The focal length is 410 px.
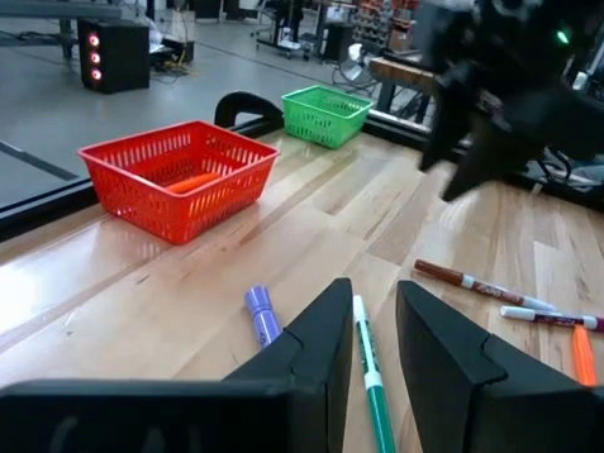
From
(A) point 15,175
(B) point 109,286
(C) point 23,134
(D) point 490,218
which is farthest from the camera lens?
(C) point 23,134

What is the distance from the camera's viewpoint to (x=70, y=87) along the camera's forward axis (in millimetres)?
3472

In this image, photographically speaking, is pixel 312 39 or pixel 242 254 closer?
pixel 242 254

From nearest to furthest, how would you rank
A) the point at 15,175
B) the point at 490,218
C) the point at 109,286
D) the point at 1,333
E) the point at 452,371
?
1. the point at 452,371
2. the point at 1,333
3. the point at 109,286
4. the point at 490,218
5. the point at 15,175

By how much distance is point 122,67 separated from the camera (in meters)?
3.573

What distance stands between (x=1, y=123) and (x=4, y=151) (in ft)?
1.404

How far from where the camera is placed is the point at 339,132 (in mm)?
637

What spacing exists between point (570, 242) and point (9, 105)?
3.452 meters

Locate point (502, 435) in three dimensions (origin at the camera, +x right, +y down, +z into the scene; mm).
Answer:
(26, 27, 51)

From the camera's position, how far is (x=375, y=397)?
0.803 ft

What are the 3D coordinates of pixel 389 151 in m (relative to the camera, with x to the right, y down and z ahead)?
(0.154, -0.132, 0.710)

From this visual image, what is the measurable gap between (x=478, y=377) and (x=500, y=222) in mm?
531

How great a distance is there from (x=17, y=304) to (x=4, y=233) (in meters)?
0.084

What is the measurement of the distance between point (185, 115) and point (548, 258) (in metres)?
3.310

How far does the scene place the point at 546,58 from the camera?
25.4 centimetres

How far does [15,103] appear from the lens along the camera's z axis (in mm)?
2993

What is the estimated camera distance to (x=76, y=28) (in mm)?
3702

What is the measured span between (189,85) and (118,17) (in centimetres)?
77.6

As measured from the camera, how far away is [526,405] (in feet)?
0.148

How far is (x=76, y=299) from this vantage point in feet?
0.964

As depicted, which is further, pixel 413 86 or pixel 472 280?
pixel 413 86

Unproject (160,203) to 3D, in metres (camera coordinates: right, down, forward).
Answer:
(-0.112, -0.019, 0.340)

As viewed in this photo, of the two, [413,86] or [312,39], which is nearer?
[413,86]
